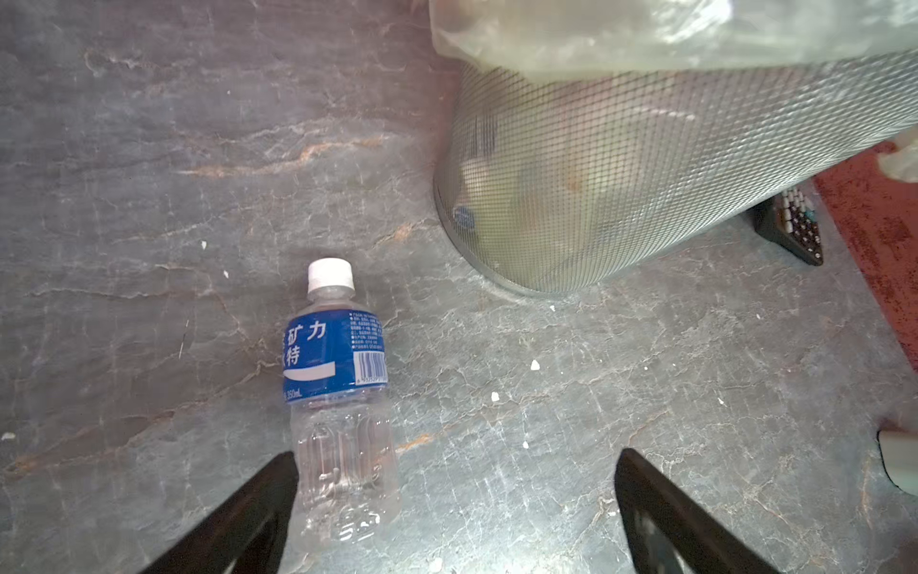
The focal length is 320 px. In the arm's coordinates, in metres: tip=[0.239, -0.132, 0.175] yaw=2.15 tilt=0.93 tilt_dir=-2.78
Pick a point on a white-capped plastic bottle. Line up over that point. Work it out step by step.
White-capped plastic bottle: pixel (336, 377)
Going straight down, the gripper lands at: (393, 450)
Offset right in the image ≈ -0.043 m
Offset up in the image ≈ 0.039 m
Image right, in the arm's axes = (cos(yaw), sin(yaw)) = (cos(2.15), sin(2.15)) = (-0.547, 0.837)
Image up, in the arm's axes = (-sin(yaw), cos(yaw)) = (-0.837, -0.547)
Move = offset right · image right + offset up · image up = -0.043 · (-0.547, 0.837) + 0.039 · (-0.837, -0.547) = (-0.009, -0.057) m
Goal = tip + move = (0.239, -0.132) + (-0.009, -0.057) = (0.230, -0.189) m
Length of the move = √((-0.009)² + (-0.057)²) = 0.058 m
Already lined up (within 0.02 m)? 0.058 ≥ 0.02, so no
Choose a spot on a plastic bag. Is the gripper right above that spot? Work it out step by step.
Plastic bag: pixel (550, 40)
Going straight down, the gripper lands at: (393, 450)
Offset right in the image ≈ 0.014 m
Offset up in the image ≈ 0.111 m
Image right, in the arm's axes = (cos(yaw), sin(yaw)) = (cos(2.15), sin(2.15)) = (-0.547, 0.837)
Image up, in the arm's axes = (-sin(yaw), cos(yaw)) = (-0.837, -0.547)
Move = offset right · image right + offset up · image up = 0.014 · (-0.547, 0.837) + 0.111 · (-0.837, -0.547) = (-0.101, -0.049) m
Goal = tip + move = (0.239, -0.132) + (-0.101, -0.049) = (0.138, -0.181) m
Length of the move = √((-0.101)² + (-0.049)²) = 0.112 m
Lined up (within 0.02 m)? 0.112 ≥ 0.02, so no
